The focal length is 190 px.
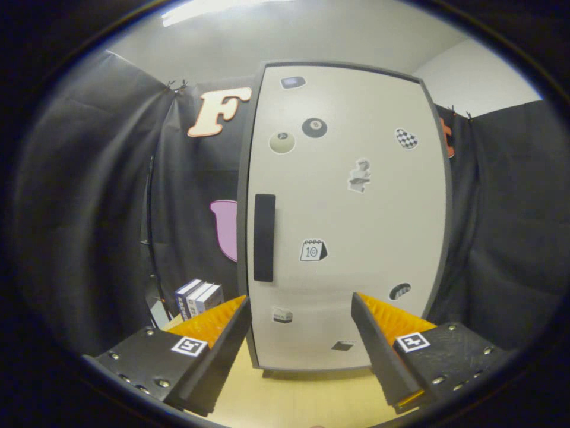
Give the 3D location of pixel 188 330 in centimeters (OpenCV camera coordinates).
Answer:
(-5.8, 7.5, 8.1)

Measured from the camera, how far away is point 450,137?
68.3 centimetres

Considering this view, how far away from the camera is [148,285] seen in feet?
2.366

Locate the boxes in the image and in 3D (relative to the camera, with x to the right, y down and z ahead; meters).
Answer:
(202, 301), at (-0.254, 0.293, 0.493)

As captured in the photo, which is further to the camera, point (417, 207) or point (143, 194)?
point (143, 194)

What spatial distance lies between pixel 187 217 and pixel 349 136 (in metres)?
0.727

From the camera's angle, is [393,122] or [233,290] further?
[233,290]

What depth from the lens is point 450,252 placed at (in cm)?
72.4

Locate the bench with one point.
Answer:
(303,399)

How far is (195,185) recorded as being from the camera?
756mm

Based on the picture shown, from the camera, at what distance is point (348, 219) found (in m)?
0.279

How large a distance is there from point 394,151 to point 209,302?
0.659 m

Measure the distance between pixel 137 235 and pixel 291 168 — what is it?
82.5 cm

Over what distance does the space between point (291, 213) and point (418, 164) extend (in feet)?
0.768

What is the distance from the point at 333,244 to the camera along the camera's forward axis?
0.927 feet

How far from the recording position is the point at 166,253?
75.0 centimetres

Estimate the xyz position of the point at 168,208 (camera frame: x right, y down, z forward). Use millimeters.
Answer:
(-522, -31, 758)

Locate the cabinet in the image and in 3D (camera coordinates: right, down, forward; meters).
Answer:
(345, 220), at (0.089, 0.010, 0.279)

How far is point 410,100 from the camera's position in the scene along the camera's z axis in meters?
0.260
